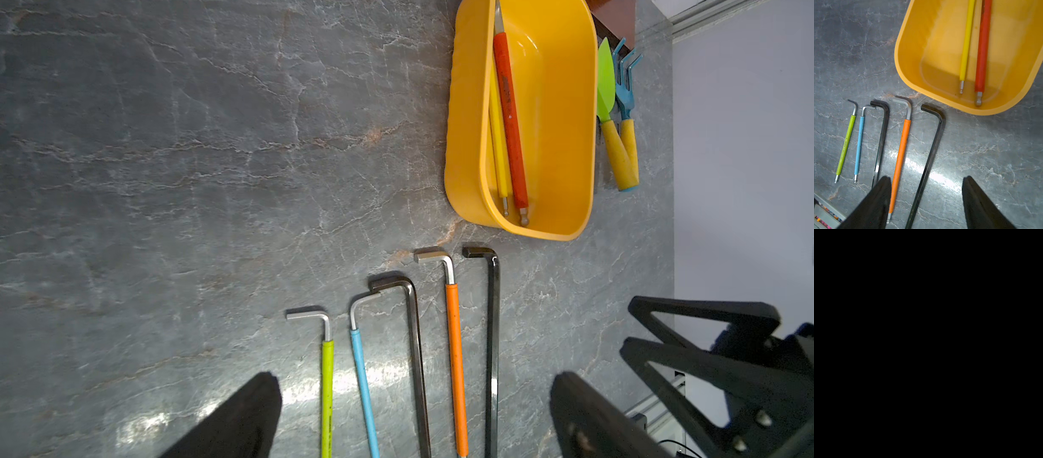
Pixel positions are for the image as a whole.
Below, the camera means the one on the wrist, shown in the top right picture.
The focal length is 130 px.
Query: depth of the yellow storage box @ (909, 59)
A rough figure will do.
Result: 19cm
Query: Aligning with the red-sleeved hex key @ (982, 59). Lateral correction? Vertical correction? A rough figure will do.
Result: Right: 8cm, up: 7cm
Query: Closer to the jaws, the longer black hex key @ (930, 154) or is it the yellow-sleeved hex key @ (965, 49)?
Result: The longer black hex key
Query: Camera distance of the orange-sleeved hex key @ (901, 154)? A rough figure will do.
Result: 23cm
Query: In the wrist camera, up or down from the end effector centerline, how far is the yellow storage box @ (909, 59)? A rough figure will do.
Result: Up: 7cm
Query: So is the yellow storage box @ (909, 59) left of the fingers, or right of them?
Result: Left
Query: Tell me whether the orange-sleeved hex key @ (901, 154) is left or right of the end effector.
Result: Left
